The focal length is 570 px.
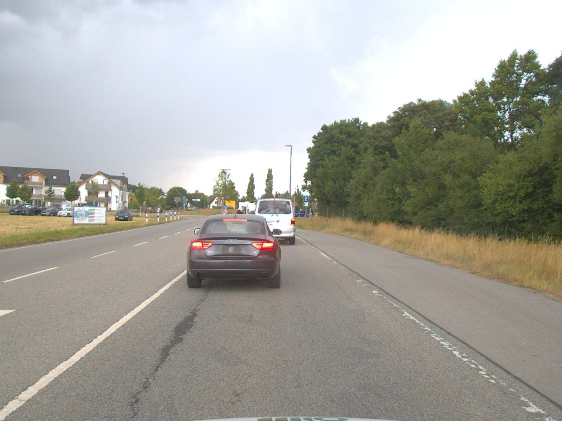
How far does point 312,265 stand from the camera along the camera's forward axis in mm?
15562

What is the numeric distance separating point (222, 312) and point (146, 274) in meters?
5.13

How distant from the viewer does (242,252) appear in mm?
10258

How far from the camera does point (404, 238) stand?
2685 centimetres

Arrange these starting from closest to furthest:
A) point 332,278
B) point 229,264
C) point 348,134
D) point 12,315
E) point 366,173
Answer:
point 12,315
point 229,264
point 332,278
point 366,173
point 348,134

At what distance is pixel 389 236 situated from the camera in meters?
29.8

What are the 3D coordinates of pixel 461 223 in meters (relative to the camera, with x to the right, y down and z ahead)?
(9.35, 0.65, 29.50)

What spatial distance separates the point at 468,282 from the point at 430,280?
86 cm

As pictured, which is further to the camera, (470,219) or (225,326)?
(470,219)

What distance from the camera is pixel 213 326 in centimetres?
741

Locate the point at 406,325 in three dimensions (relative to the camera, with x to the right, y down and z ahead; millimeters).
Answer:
(1689, 1473, 7684)

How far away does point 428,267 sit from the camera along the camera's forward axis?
54.4 ft

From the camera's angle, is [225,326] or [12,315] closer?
[225,326]

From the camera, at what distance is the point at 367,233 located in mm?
36070

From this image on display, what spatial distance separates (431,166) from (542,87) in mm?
11588

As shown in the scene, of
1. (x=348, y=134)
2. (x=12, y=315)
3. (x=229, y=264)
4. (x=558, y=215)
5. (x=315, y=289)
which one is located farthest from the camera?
(x=348, y=134)

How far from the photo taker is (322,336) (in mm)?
6929

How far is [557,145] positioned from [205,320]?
17.7 metres

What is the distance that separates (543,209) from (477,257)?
8.80 meters

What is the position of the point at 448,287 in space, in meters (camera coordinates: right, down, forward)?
(3.54, 1.55, 12.10)

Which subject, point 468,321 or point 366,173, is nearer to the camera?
point 468,321

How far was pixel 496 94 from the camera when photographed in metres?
40.7

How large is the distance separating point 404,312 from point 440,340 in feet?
5.99
